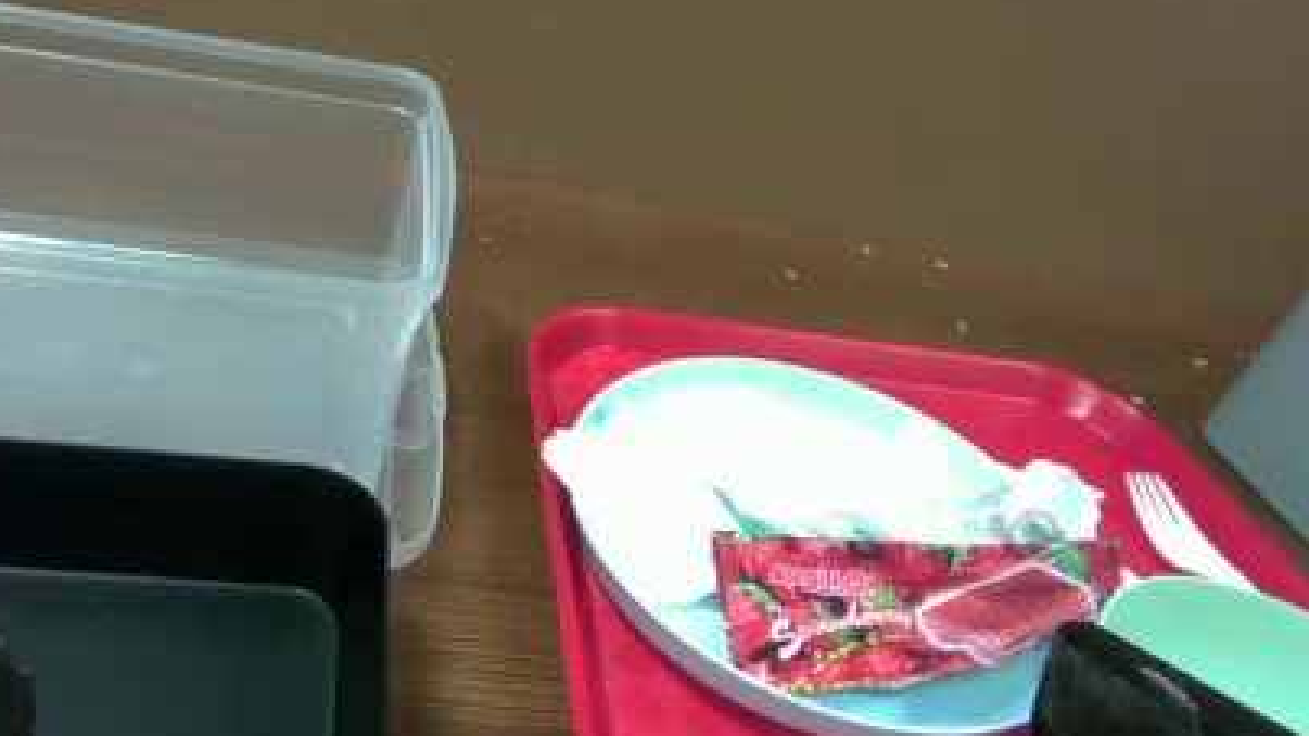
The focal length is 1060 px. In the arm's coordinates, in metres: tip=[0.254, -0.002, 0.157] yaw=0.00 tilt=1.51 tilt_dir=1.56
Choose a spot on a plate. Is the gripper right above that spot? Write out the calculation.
Plate: pixel (708, 649)
Spot straight below the gripper: below the picture
Error right in the picture ≈ 0.086 m
Error up in the picture ≈ 0.161 m
Picture right, in the arm's axes = (cos(yaw), sin(yaw)) = (cos(0.00), sin(0.00)) = (1.000, 0.000)
Picture up, in the arm's axes = (-sin(yaw), cos(yaw)) = (0.000, 1.000)
Move = error right · picture right + error up · picture up = 0.086 · (1.000, 0.000) + 0.161 · (0.000, 1.000) = (0.086, 0.161) m
New position = tip + move = (0.254, -0.002) + (0.086, 0.161) = (0.340, 0.159) m
Length of the move = √(0.086² + 0.161²) = 0.183 m
Lined up (within 0.02 m)? 0.183 ≥ 0.02, so no
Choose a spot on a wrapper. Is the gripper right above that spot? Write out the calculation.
Wrapper: pixel (890, 613)
Spot straight below the gripper: below the picture
Error right in the picture ≈ 0.142 m
Error up in the picture ≈ 0.173 m
Picture right, in the arm's axes = (cos(yaw), sin(yaw)) = (cos(0.00), sin(0.00)) = (1.000, 0.000)
Picture up, in the arm's axes = (-sin(yaw), cos(yaw)) = (0.000, 1.000)
Move = error right · picture right + error up · picture up = 0.142 · (1.000, 0.000) + 0.173 · (0.000, 1.000) = (0.142, 0.173) m
New position = tip + move = (0.254, -0.002) + (0.142, 0.173) = (0.396, 0.171) m
Length of the move = √(0.142² + 0.173²) = 0.224 m
Lined up (within 0.02 m)? 0.224 ≥ 0.02, so no
